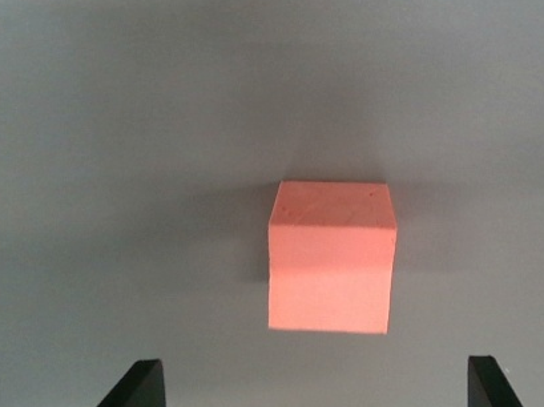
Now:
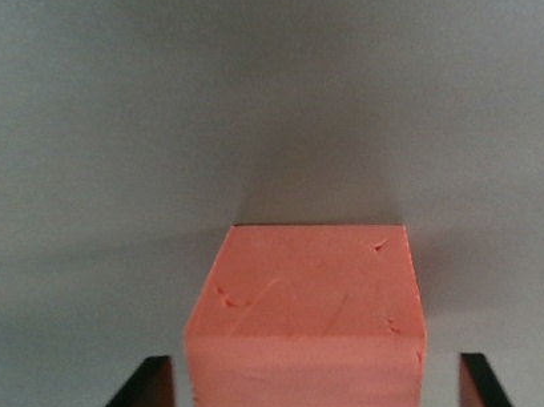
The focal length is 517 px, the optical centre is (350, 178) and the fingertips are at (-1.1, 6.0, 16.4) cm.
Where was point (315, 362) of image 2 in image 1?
[338, 241]
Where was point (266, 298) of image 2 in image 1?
[310, 212]
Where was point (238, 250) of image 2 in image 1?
[289, 191]
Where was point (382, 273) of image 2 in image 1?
[373, 204]
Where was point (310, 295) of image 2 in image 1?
[334, 211]
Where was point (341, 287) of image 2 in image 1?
[350, 209]
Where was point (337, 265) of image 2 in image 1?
[347, 200]
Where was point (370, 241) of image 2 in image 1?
[366, 190]
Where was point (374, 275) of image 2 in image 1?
[369, 205]
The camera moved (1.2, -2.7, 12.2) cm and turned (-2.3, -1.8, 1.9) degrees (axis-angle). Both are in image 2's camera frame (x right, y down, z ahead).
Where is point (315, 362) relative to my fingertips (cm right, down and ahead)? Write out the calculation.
Match in image 1: (338, 241)
Lens distortion: small
Corrected for the turn = (338, 241) rotated by (2.3, 1.8, -1.9) degrees = (356, 220)
Parallax in y = 220 − 362 = -142 px
Pixels from centre = 220 − 178 = 42 px
Depth = (focal length × move down − pixels from centre × move ahead) / parallax = (517 × (-2.7) − 42 × 12.2) / (-142) = (-1395.9 − 512.4) / (-142) = -1908.3 / (-142) = 13.4 cm
Right of the camera = (x − centre x) × depth / focal length = (315 − 350) × 13.4 / 517 = -0.9 cm
Down from the camera = (y − centre y) × depth / focal length = (362 − 178) × 13.4 / 517 = 4.8 cm
From the fingertips = (right, down, depth) − fingertips = (-0.9, 4.8, 13.4) − (-1.1, 6.0, 16.4) = (0.2, -1.2, -3.0) cm
Between the fingers? maybe
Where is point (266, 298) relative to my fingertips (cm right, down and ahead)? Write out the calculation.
Match in image 1: (310, 212)
Lens distortion: small
Corrected for the turn = (310, 212) rotated by (2.3, 1.8, -1.9) degrees = (327, 192)
Parallax in y = 192 − 298 = -106 px
Pixels from centre = 192 − 178 = 14 px
Depth = (focal length × move down − pixels from centre × move ahead) / parallax = (517 × (-2.7) − 14 × 12.2) / (-106) = (-1395.9 − 170.8) / (-106) = -1566.7 / (-106) = 14.8 cm
Right of the camera = (x − centre x) × depth / focal length = (266 − 350) × 14.8 / 517 = -2.4 cm
Down from the camera = (y − centre y) × depth / focal length = (298 − 178) × 14.8 / 517 = 3.4 cm
From the fingertips = (right, down, depth) − fingertips = (-2.4, 3.4, 14.8) − (-1.1, 6.0, 16.4) = (-1.3, -2.6, -1.6) cm
Between the fingers? no
